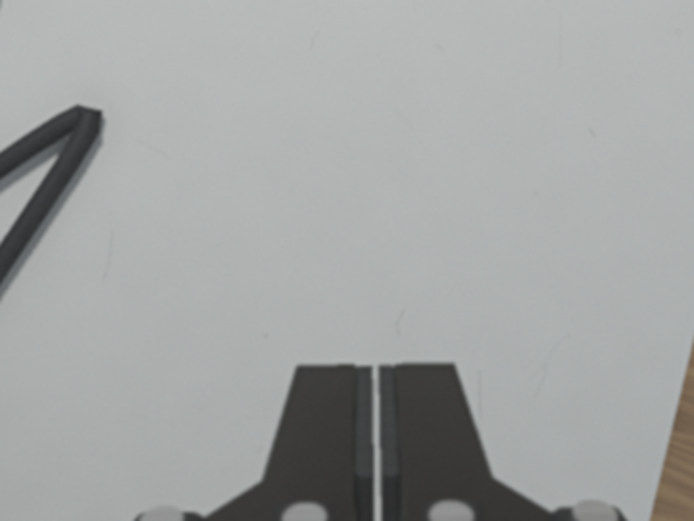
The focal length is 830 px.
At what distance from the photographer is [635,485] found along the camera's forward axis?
0.697ft

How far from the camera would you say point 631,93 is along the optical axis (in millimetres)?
215

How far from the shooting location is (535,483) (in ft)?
0.704

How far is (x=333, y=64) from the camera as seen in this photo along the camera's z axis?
0.221 m

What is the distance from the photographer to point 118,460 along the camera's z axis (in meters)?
0.224

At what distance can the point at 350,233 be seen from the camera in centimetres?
22.0

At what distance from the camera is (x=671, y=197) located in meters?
0.213

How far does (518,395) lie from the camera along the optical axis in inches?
8.48

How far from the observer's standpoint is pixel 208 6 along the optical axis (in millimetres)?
225
